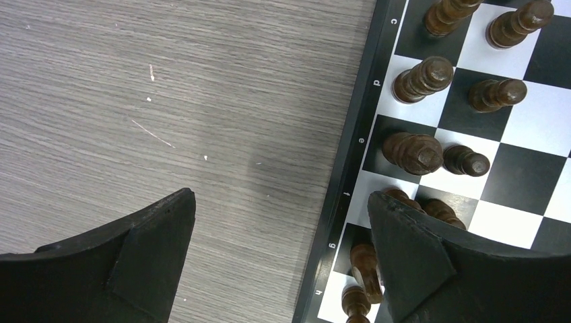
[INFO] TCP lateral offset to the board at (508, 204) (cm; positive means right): +11.9
